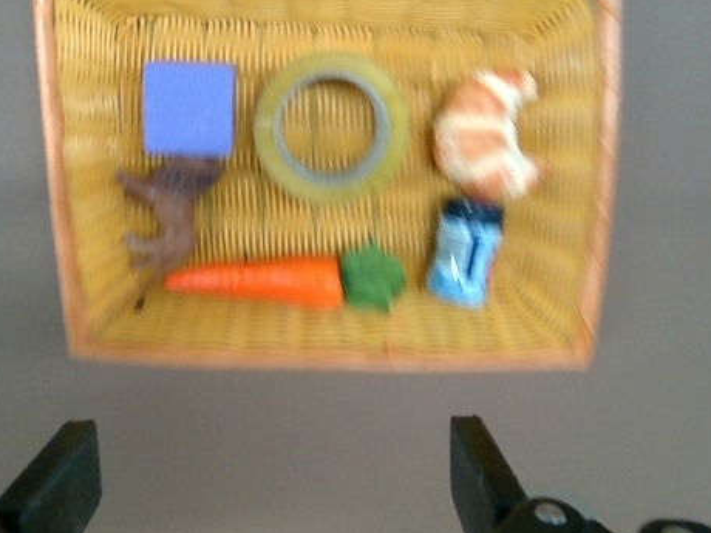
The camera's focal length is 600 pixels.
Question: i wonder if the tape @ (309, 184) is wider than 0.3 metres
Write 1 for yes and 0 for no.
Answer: 0

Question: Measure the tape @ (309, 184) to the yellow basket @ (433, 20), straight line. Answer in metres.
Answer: 0.154 metres

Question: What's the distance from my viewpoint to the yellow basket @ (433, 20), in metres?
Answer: 0.445 metres

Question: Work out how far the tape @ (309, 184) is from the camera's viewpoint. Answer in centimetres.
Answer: 46.7 centimetres

